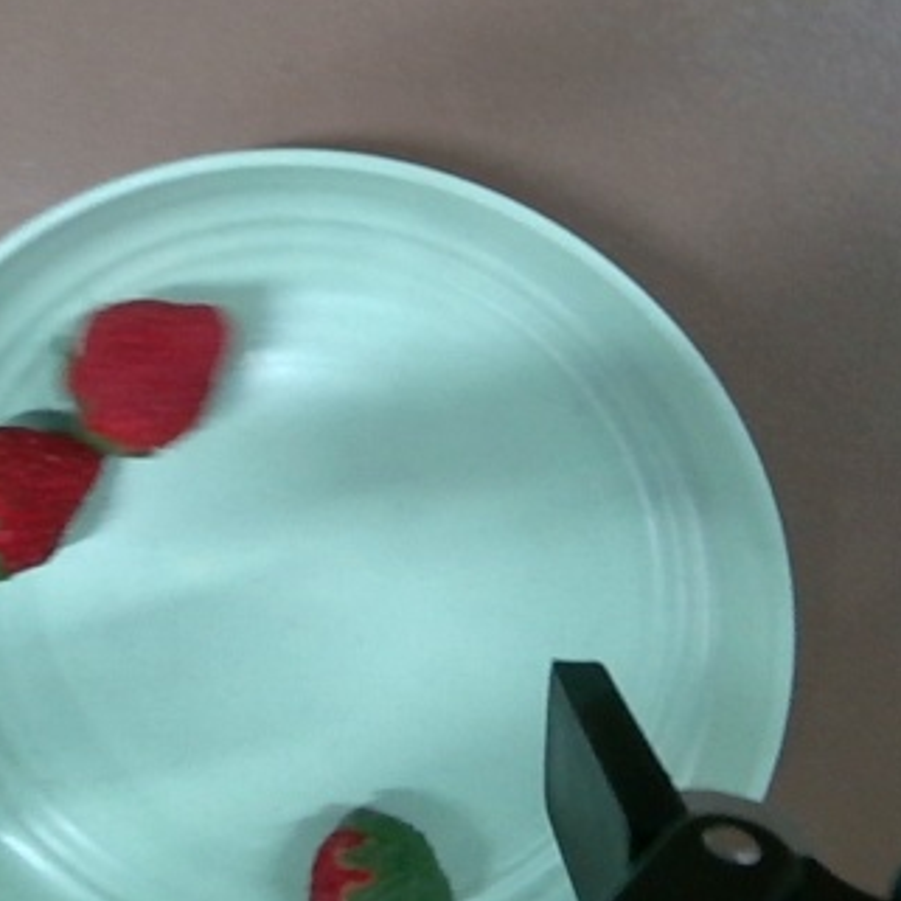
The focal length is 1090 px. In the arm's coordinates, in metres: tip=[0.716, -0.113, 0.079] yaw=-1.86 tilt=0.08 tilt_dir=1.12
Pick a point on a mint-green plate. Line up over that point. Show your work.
Mint-green plate: at (467, 467)
Going straight down, the gripper lands at: (281, 562)
Offset right in the picture: about 0.041 m
Offset up in the picture: about 0.023 m
Picture right, in the arm's axes = (cos(yaw), sin(yaw)) = (cos(-1.86), sin(-1.86)) = (-0.285, -0.958)
Picture up, in the arm's axes = (-sin(yaw), cos(yaw)) = (0.958, -0.285)
Move = offset right * picture right + offset up * picture up = 0.041 * (-0.285, -0.958) + 0.023 * (0.958, -0.285) = (0.010, -0.046) m
Target = tip + move = (0.716, -0.113) + (0.010, -0.046) = (0.726, -0.159) m
Distance to move = sqrt(0.010^2 + (-0.046)^2) = 0.047 m
Already lined up (within 0.02 m)? 0.047 >= 0.02, so no
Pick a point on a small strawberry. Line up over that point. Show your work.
Small strawberry: at (380, 893)
Going straight down, the gripper lands at: (281, 562)
Offset right in the picture: about 0.021 m
Offset up in the picture: about -0.064 m
Picture right, in the arm's axes = (cos(yaw), sin(yaw)) = (cos(-1.86), sin(-1.86)) = (-0.285, -0.958)
Picture up, in the arm's axes = (-sin(yaw), cos(yaw)) = (0.958, -0.285)
Move = offset right * picture right + offset up * picture up = 0.021 * (-0.285, -0.958) + (-0.064) * (0.958, -0.285) = (-0.067, -0.002) m
Target = tip + move = (0.716, -0.113) + (-0.067, -0.002) = (0.649, -0.115) m
Distance to move = sqrt((-0.067)^2 + (-0.002)^2) = 0.067 m
Already lined up (within 0.02 m)? 0.067 >= 0.02, so no
